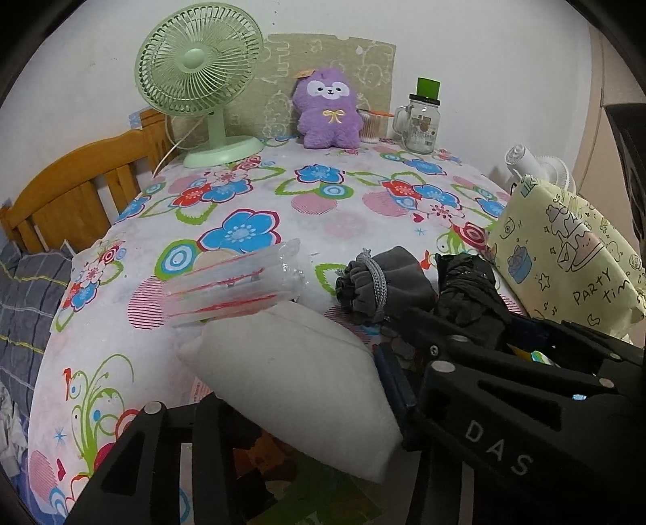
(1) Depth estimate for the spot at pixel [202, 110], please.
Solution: 31 centimeters.
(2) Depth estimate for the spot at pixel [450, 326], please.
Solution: 10 centimeters.
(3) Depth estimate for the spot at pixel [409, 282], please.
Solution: 15 centimeters.
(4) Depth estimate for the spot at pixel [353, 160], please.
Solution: 41 centimeters.
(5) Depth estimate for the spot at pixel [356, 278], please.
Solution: 15 centimeters.
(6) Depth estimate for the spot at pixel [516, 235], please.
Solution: 17 centimeters.
